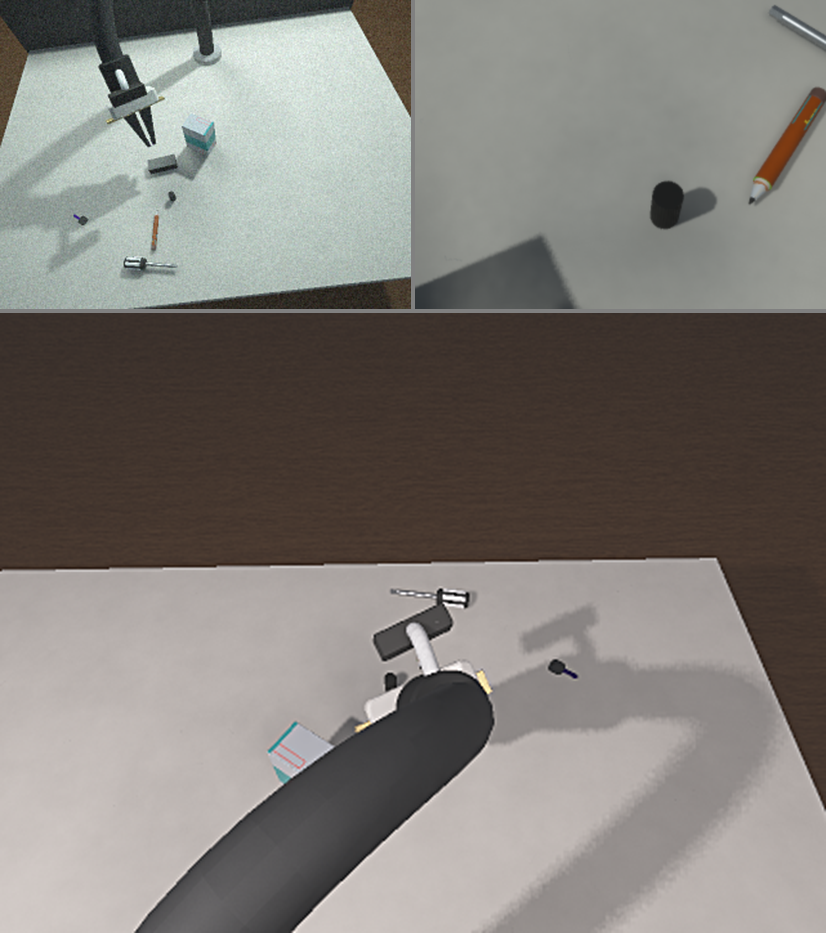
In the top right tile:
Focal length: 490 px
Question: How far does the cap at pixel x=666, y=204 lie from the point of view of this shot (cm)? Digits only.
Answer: 24

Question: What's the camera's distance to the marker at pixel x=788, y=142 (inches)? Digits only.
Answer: 11

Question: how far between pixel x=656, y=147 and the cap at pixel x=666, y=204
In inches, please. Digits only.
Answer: 2

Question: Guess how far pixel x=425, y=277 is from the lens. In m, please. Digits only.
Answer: 0.25

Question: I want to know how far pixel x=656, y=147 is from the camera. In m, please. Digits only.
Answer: 0.28

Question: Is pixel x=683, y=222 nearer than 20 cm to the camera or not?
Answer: no

